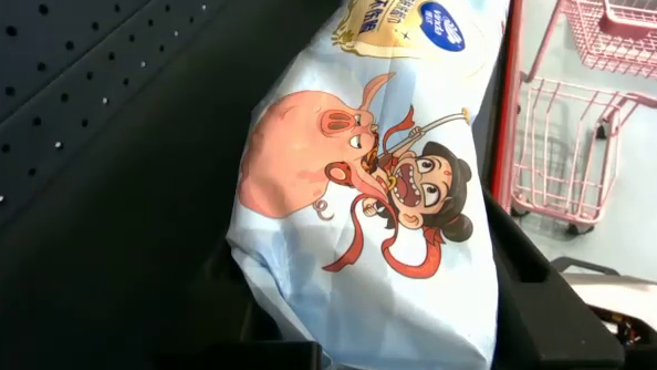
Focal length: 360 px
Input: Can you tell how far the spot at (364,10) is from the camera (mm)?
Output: The spot at (364,10) sits about 119 mm away.
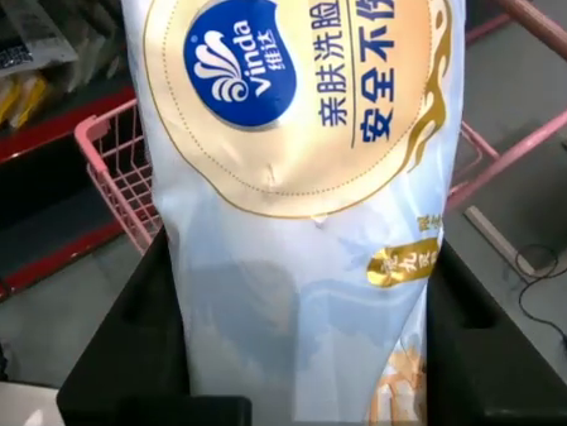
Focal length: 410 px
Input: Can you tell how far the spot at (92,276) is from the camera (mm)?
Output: The spot at (92,276) sits about 1143 mm away.
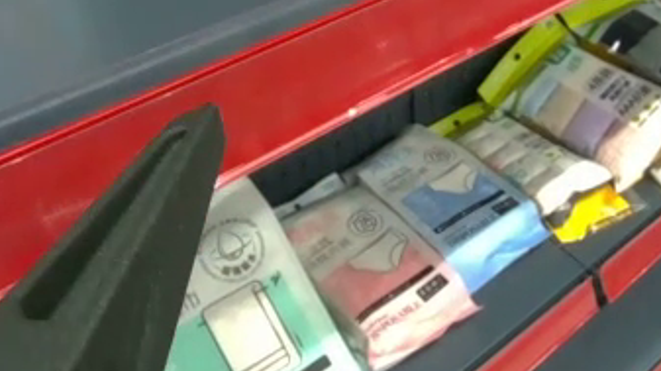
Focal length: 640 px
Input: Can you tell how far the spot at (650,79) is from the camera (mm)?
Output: The spot at (650,79) sits about 714 mm away.
